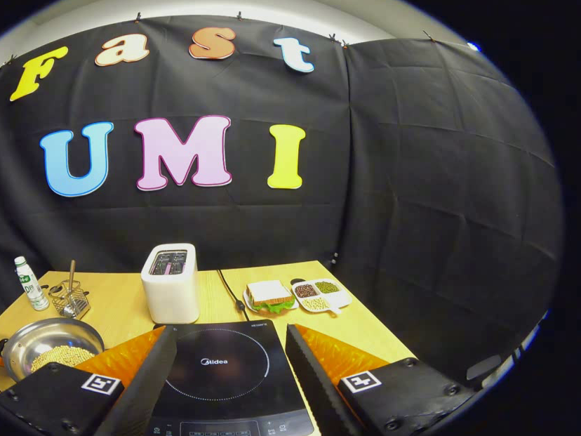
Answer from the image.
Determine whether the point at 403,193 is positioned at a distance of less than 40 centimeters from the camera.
no

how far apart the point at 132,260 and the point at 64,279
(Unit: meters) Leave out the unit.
0.329

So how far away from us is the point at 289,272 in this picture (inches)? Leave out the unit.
32.2

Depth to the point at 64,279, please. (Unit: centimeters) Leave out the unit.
50.9

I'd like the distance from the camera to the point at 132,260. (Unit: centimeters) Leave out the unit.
75.4

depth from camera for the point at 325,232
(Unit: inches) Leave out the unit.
45.1

